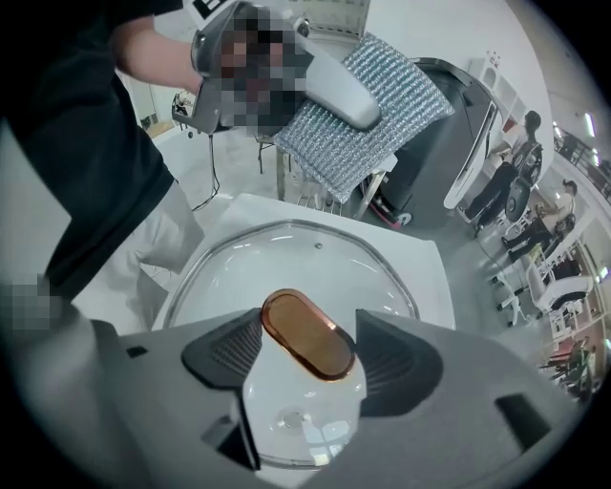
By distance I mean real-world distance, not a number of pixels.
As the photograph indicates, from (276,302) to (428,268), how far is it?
0.25 metres

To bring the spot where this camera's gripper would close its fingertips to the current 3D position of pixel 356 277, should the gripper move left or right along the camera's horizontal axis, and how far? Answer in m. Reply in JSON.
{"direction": "right", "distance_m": 0.074}

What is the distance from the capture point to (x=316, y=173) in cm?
12.0

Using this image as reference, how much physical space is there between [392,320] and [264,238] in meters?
0.19

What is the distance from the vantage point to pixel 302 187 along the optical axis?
1528 mm

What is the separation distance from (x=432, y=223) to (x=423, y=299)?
1.13 metres

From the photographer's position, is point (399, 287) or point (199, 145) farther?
point (199, 145)

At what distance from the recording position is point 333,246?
0.708ft

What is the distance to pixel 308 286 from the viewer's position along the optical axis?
0.18 m

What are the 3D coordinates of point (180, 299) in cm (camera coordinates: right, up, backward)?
(-16.2, -7.5, -13.8)

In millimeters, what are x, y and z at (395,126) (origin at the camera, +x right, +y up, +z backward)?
(61, 79, -75)

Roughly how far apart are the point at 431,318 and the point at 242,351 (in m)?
0.24

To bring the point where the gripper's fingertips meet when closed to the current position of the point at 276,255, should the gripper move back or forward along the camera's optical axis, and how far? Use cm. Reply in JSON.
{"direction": "forward", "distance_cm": 9.3}

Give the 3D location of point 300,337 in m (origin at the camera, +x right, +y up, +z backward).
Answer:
(-0.006, -0.066, -0.086)

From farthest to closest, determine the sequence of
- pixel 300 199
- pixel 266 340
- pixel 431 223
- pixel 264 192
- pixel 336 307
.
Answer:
pixel 264 192 > pixel 300 199 > pixel 431 223 > pixel 336 307 > pixel 266 340

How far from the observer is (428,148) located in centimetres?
55.3

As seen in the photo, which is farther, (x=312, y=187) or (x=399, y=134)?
(x=312, y=187)

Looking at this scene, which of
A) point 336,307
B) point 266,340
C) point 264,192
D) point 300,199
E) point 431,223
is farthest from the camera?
point 264,192

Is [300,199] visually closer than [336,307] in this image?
No

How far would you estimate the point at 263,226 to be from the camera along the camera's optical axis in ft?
0.71

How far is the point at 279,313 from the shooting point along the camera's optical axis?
9.4cm

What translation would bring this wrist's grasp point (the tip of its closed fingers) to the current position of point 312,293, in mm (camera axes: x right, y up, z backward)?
(12, -15, -67)

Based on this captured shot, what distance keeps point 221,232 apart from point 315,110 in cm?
20.6

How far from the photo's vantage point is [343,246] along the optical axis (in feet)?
0.71

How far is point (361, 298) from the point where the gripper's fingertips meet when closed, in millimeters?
105

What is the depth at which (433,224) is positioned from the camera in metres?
0.93

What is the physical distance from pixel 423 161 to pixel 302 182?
120.0cm
